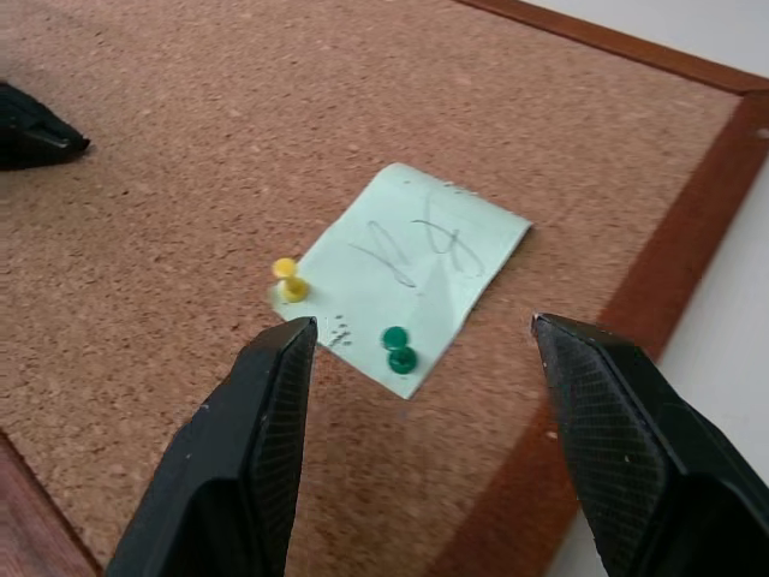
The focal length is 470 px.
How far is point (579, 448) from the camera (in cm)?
8.9
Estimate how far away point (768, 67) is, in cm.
22.8
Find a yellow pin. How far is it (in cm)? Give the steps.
Location: (290, 279)
Edges: (277, 259), (299, 301)
Size in pixels = √((299 − 277)² + (301 − 259)²) = 47 px
True size ≈ 1.4 cm
Distance from the camera = focal length × true size ÷ size in pixels = 470 × 1.4 ÷ 47 = 14.0 cm
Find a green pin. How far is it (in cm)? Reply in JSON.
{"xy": [398, 348], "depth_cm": 12.2}
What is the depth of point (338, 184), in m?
0.162
